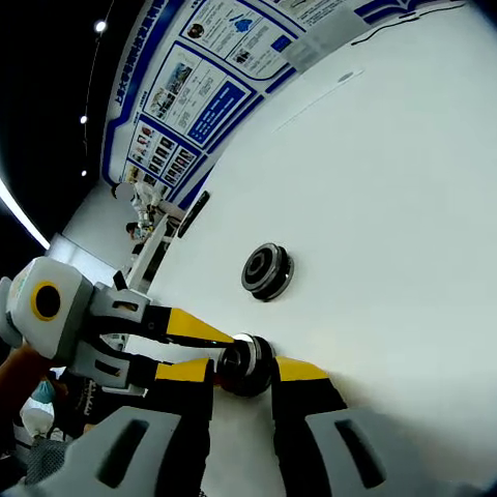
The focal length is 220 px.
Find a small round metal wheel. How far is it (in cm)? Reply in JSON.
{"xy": [269, 266], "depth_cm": 15.7}
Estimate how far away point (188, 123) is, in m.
2.169
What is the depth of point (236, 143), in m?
0.791
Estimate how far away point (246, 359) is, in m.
0.123
